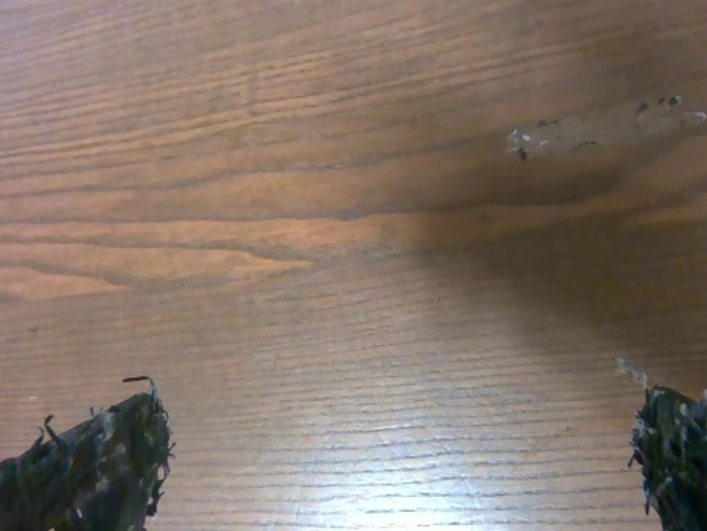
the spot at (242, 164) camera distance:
25.1 centimeters.
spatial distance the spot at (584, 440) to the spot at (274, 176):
18.4 centimeters.
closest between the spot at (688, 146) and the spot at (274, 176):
The spot at (688, 146).
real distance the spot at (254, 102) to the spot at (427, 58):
9.4 centimeters.
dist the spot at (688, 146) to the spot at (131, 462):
22.3 centimeters.
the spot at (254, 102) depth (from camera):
25.6 centimeters.
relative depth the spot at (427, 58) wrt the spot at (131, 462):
14.2 centimeters.
